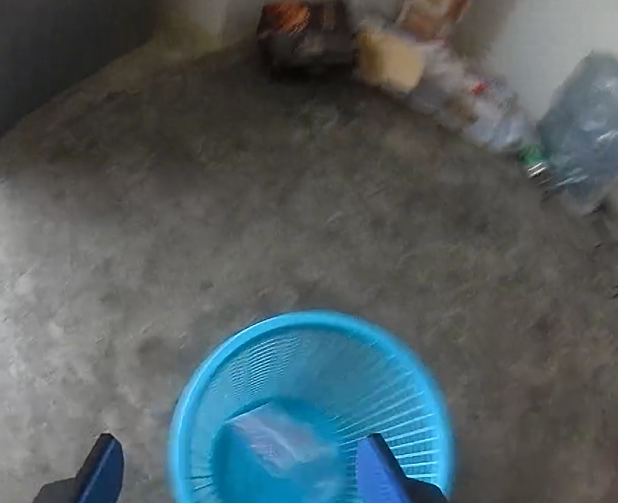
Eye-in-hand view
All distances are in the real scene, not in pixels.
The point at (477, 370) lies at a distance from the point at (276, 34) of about 0.73 m.
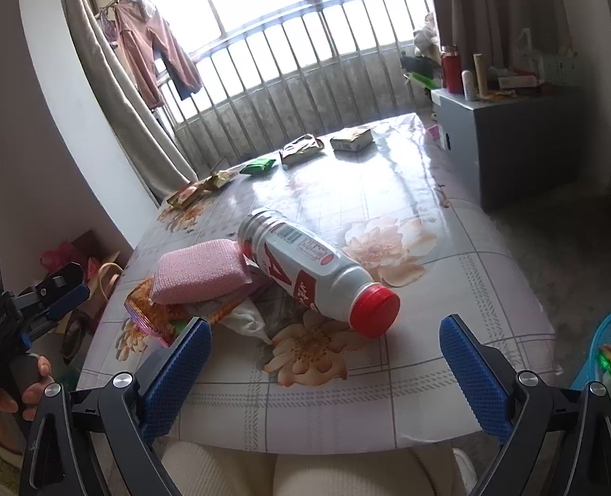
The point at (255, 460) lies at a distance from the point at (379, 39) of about 2.23 m.
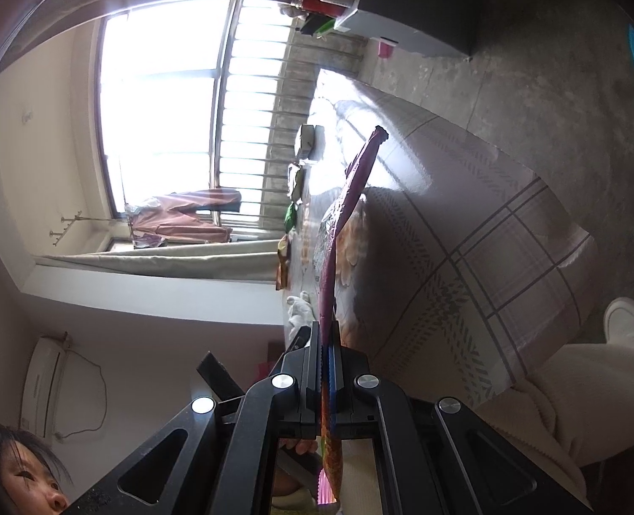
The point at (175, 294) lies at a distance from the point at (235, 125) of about 1.42 m.
